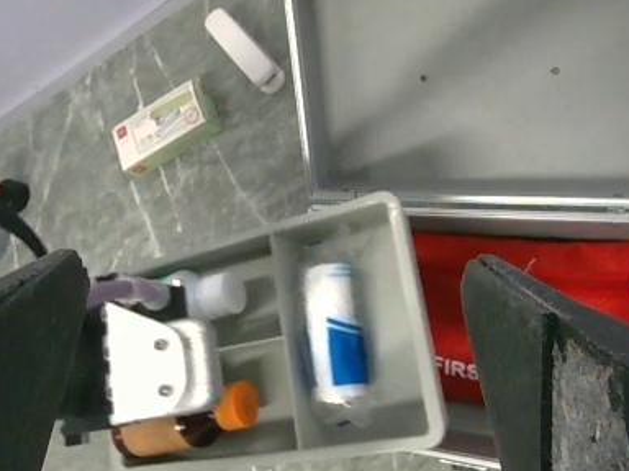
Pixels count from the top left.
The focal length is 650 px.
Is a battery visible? no
Is a small box visible? yes
What's the depth of the white tube @ 244,49 in this frame? (Unit: centimetres) A rough figure will do. Just the number. If something is missing from the image, reply can't see it. 63
